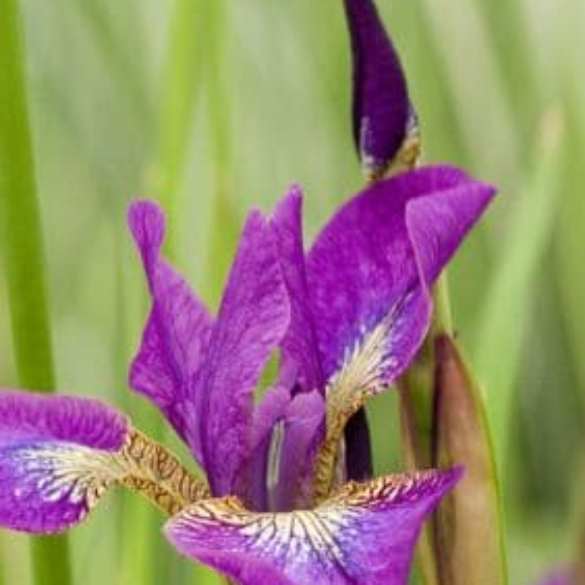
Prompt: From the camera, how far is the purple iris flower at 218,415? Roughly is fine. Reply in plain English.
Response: Relative to the camera, the purple iris flower at 218,415 sits at a depth of 0.33 m.

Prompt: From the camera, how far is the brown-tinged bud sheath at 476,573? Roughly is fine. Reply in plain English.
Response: Relative to the camera, the brown-tinged bud sheath at 476,573 sits at a depth of 0.32 m.

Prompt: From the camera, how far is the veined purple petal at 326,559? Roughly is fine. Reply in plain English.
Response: Relative to the camera, the veined purple petal at 326,559 sits at a depth of 0.29 m.

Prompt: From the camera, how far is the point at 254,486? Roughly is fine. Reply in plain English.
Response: Relative to the camera, the point at 254,486 sits at a depth of 0.33 m.

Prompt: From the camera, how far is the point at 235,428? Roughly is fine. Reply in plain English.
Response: Relative to the camera, the point at 235,428 sits at a depth of 0.33 m.

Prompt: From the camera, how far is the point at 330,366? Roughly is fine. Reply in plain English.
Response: Relative to the camera, the point at 330,366 sits at a depth of 0.33 m.

